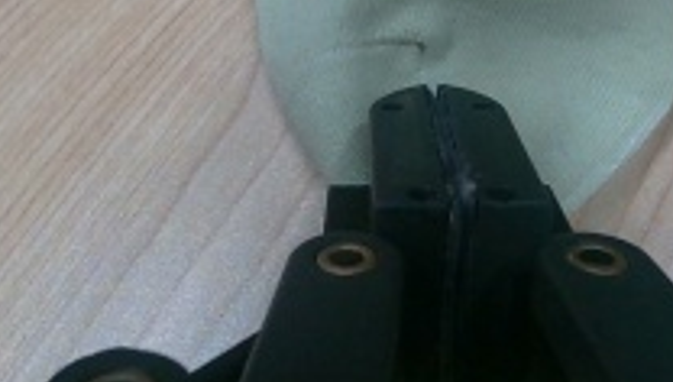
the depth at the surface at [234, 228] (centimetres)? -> Roughly 11.8 centimetres
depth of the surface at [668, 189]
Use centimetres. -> Roughly 10.6 centimetres
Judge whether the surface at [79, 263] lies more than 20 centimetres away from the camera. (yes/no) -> No
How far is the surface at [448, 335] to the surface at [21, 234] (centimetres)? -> Roughly 8.2 centimetres
